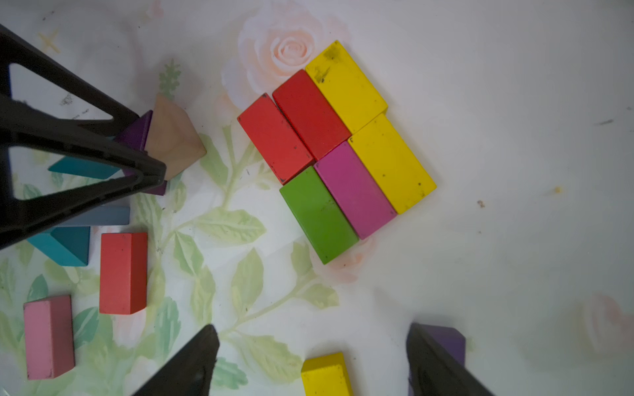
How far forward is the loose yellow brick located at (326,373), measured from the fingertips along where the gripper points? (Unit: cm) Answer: roughly 2.5 cm
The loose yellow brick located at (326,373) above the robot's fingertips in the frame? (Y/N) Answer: N
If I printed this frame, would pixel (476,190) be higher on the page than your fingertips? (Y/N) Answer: Y
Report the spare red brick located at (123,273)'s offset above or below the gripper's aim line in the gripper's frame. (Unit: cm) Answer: down by 3.5 cm
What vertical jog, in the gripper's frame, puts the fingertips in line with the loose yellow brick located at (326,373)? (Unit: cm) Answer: down by 7.4 cm
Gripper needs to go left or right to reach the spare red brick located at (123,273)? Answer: left
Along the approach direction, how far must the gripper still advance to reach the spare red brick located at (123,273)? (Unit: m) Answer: roughly 0.072 m
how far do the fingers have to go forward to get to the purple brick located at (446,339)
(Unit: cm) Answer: roughly 2.9 cm
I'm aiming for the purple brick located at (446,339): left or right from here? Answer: right
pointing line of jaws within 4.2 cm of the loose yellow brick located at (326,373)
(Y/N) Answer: N
